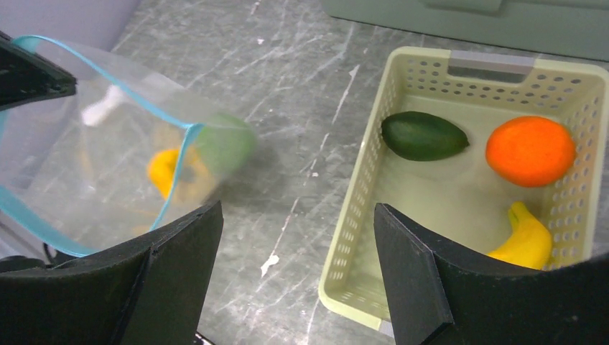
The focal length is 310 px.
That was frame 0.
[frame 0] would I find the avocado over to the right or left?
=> right
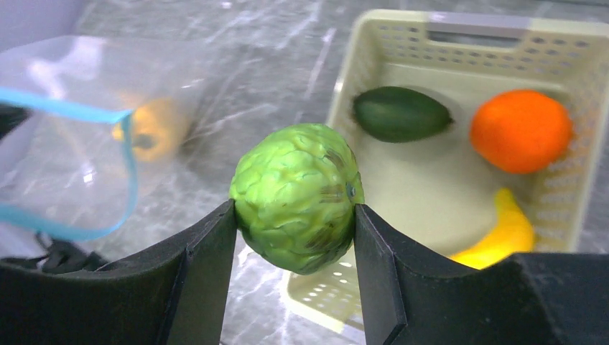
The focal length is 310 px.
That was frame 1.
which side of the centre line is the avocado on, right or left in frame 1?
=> right
